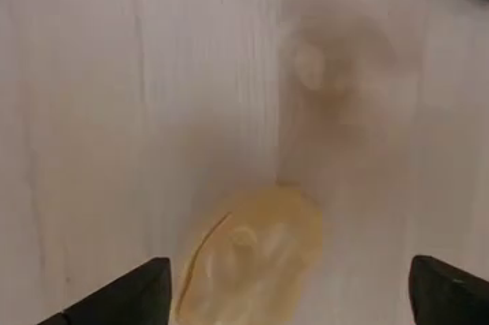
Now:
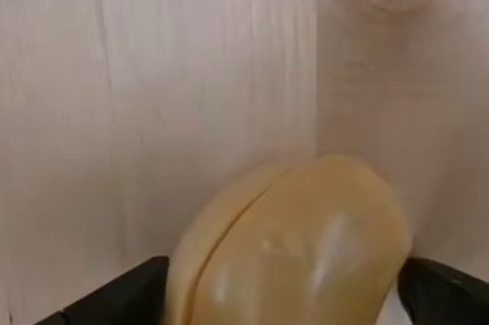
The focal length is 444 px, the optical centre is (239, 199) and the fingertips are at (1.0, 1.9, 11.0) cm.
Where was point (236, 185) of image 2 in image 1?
[222, 201]
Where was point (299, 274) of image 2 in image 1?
[255, 254]
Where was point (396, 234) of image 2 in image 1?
[320, 232]
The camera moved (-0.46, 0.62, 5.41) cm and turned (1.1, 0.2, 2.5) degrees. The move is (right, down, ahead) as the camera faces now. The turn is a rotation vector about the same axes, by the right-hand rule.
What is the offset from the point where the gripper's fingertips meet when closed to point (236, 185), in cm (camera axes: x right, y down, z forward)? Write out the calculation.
Match in image 1: (222, 201)
Lens distortion: small
With the camera's turn undone = (222, 201) rotated by (-1.1, -0.2, -2.5) degrees = (221, 210)
Parallax in y = 210 - 185 = 25 px
Pixels from centre = 210 - 199 = 11 px
Depth = (focal length * move down - pixels from centre * move ahead) / parallax = (444 * 0.62 - 11 * 5.41) / 25 = (275.28 - 59.51) / 25 = 215.77 / 25 = 8.6 cm
Right of the camera = (x - centre x) * depth / focal length = (236 - 239) * 8.6 / 444 = -0.1 cm
Down from the camera = (y - centre y) * depth / focal length = (185 - 199) * 8.6 / 444 = -0.3 cm
Offset = (right, down, depth) - fingertips = (-0.1, -0.3, 8.6) - (1.0, 1.9, 11.0) = (-1.1, -2.2, -2.4) cm
Between the fingers? no
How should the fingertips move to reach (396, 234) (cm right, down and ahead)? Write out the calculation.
Match in image 1: (320, 232)
Lens distortion: small
With the camera's turn undone = (320, 232) rotated by (-1.1, -0.2, -2.5) degrees = (320, 237)
Parallax in x = 320 - 396 = -76 px
Pixels from centre = 320 - 239 = 81 px
Depth = (focal length * move right - pixels from centre * move ahead) / parallax = (444 * (-0.46) - 81 * 5.41) / (-76) = (-204.24 - 438.21) / (-76) = -642.45 / (-76) = 8.5 cm
Right of the camera = (x - centre x) * depth / focal length = (396 - 239) * 8.5 / 444 = 3.0 cm
Down from the camera = (y - centre y) * depth / focal length = (234 - 199) * 8.5 / 444 = 0.7 cm
Offset = (right, down, depth) - fingertips = (3.0, 0.7, 8.5) - (1.0, 1.9, 11.0) = (2.0, -1.2, -2.5) cm
Between the fingers? no
